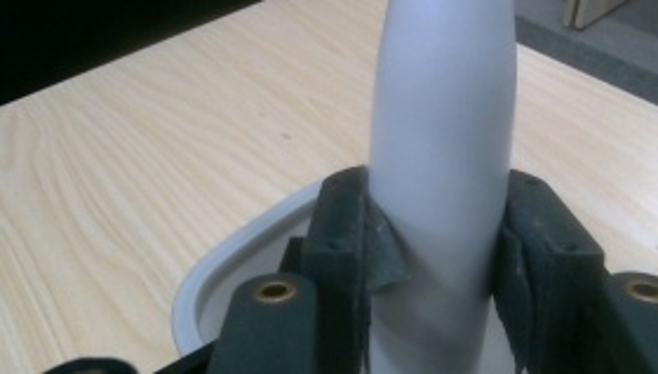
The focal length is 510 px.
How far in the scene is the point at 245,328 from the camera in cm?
6.4

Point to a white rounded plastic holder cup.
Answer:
[238,269]

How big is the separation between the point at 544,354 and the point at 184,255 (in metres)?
0.241

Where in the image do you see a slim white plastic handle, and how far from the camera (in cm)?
[442, 128], 8.0 cm

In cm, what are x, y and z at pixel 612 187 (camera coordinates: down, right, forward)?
(0.0, 16.8, 28.6)

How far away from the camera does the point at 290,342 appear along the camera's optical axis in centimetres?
6.1

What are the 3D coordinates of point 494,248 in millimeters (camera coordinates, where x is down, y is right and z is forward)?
(11, 30, 90)

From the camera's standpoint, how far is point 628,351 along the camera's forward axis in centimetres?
5.8

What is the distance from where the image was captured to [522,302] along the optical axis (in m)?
0.078

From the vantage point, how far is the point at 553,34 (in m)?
1.638

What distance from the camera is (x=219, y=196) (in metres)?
0.315

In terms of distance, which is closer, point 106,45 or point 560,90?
point 560,90

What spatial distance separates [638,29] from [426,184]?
6.238 ft

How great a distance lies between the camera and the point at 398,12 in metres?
0.079

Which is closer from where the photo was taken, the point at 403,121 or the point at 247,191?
the point at 403,121

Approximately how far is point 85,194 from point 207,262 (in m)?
0.221

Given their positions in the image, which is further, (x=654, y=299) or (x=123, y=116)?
(x=123, y=116)

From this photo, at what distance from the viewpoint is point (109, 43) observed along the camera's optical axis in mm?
722

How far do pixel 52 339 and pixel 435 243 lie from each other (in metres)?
0.241
